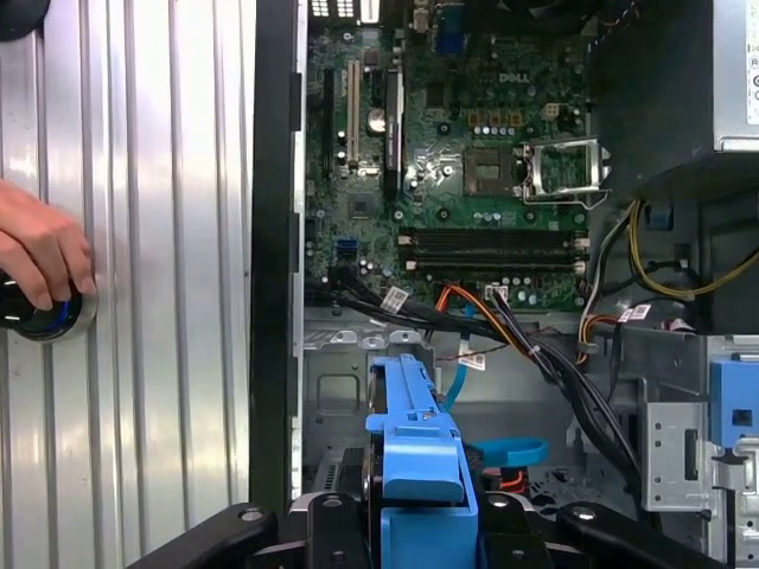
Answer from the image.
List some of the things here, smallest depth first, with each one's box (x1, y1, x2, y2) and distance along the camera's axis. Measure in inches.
black cable bundle: [308, 270, 661, 528], 12.1 in
green computer motherboard: [306, 28, 587, 311], 16.0 in

